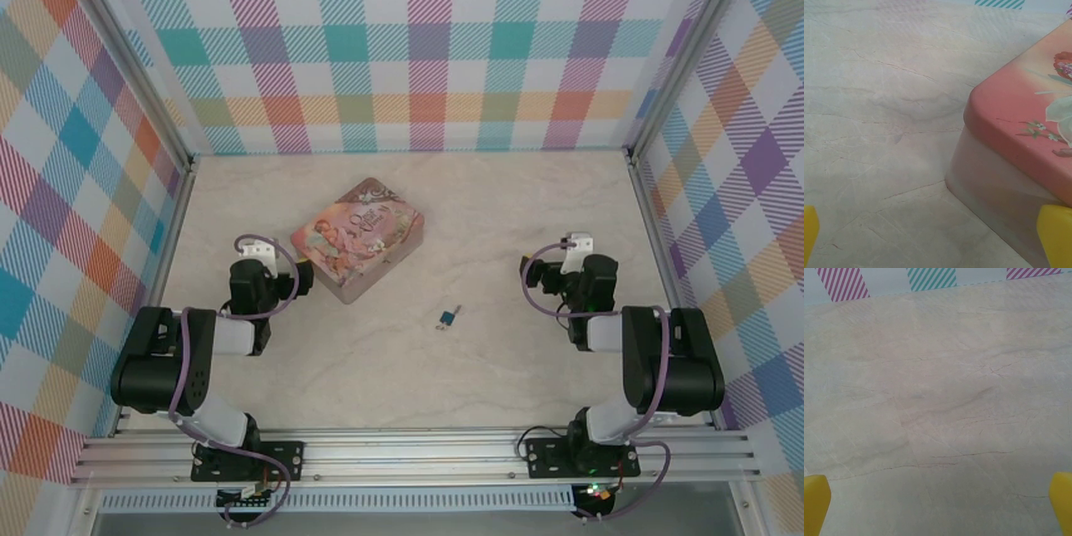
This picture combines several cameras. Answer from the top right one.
How close are the fingertips to the pink illustrated tin at [1041, 128], distance-wise (centimetres)? Number only.
Answer: 6.0
